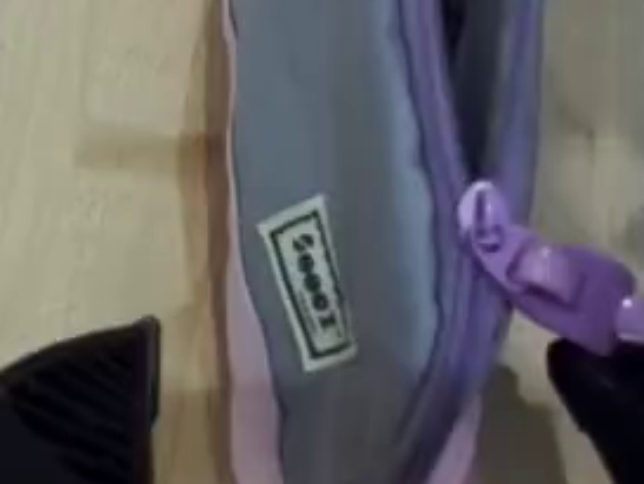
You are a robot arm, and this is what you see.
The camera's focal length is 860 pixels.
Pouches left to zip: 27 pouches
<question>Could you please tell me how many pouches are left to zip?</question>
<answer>27 pouches</answer>
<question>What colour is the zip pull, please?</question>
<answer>The zip pull is purple.</answer>
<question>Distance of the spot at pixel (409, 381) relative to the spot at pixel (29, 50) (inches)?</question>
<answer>6.3</answer>
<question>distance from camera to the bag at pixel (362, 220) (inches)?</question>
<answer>7.6</answer>
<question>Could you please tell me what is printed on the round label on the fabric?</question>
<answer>The label is actually rectangular; it appears to read "Soooz".</answer>
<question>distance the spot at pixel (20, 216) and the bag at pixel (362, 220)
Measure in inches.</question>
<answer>4.4</answer>
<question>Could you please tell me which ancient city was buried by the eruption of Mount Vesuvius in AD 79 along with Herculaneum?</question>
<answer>Pompeii</answer>
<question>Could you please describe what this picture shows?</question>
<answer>A fabric pouch with a zip and a small label lies on a pale wooden surface, with dark gripper fingers at the lower edges of the view.</answer>
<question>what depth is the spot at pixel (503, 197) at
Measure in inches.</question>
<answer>7.6</answer>
